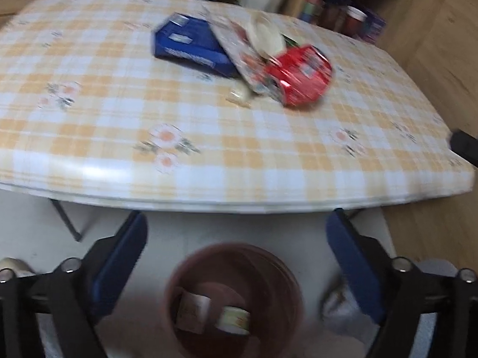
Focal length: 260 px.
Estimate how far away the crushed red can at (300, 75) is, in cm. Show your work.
Actual span: about 10.9 cm
Edge pixels: (269, 94), (328, 59)
Apparent span = sqrt((328 - 269)^2 + (94 - 59)^2) = 69 px
Distance = focal length * actual span / apparent span = 260 * 10.9 / 69 = 41.1 cm
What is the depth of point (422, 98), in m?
0.64
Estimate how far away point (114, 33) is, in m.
0.45
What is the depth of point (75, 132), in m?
0.28
